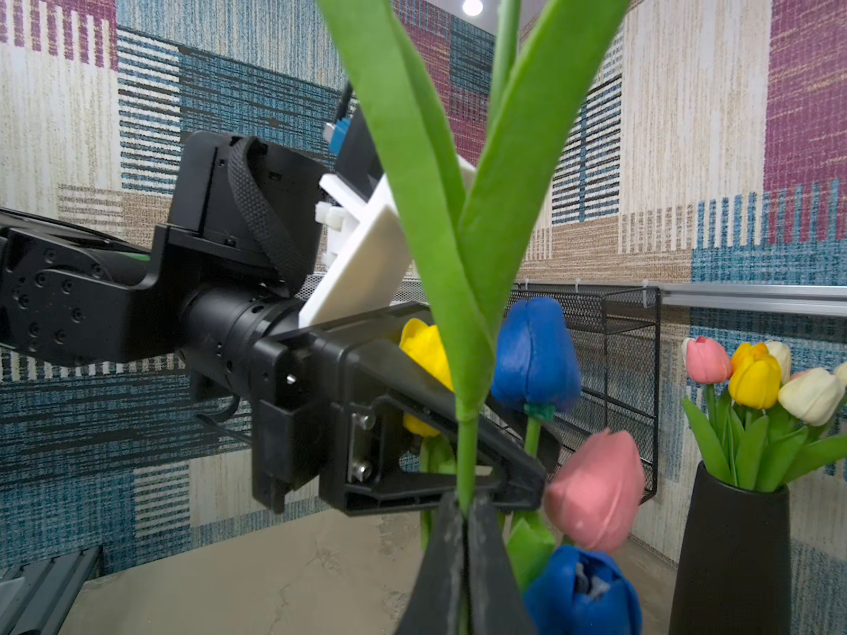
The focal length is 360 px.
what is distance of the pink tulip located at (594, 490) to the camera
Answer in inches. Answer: The camera sees the pink tulip located at (594, 490) at a depth of 4.8 in.
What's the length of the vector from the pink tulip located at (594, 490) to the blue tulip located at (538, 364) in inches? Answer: The straight-line distance between the pink tulip located at (594, 490) and the blue tulip located at (538, 364) is 1.8 in.
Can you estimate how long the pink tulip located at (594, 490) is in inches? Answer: The longest measurement of the pink tulip located at (594, 490) is around 1.5 in.
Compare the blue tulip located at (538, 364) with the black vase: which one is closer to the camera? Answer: Of the blue tulip located at (538, 364) and the black vase, nearest the camera position is the blue tulip.
